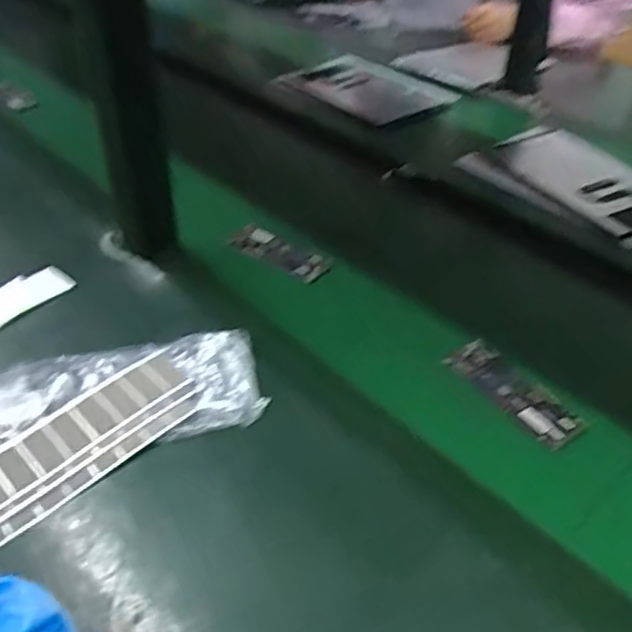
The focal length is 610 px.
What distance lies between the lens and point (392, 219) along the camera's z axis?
814 millimetres

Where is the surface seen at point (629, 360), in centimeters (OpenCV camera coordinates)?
(37.2, 5.2, 72.5)

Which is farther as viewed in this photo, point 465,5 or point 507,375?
point 465,5

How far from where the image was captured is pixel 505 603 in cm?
38.5

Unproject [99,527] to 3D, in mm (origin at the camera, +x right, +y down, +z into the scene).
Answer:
(-153, 149, 433)

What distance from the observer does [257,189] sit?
136.9 centimetres

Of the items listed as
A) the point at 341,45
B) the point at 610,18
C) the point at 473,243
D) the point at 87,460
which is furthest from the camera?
the point at 341,45

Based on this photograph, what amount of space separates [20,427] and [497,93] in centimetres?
95.2

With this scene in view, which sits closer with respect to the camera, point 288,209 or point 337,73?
point 337,73

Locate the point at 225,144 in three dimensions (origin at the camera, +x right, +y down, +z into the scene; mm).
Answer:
(-181, -343, 1227)

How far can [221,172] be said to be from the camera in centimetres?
130.5

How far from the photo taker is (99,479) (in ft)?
1.48

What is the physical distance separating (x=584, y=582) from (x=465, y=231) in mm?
499

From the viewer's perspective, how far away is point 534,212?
75.4cm

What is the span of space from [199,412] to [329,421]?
0.10 m

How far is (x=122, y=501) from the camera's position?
448mm

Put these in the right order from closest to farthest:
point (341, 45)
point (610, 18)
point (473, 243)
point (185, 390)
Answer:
point (185, 390)
point (473, 243)
point (610, 18)
point (341, 45)

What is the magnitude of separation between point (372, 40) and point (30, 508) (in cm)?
142.9

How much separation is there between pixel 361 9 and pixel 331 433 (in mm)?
1312

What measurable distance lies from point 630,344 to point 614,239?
126 mm

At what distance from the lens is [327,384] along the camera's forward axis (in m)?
0.50

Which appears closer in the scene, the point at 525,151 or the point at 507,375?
the point at 507,375

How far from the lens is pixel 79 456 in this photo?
45.8 cm
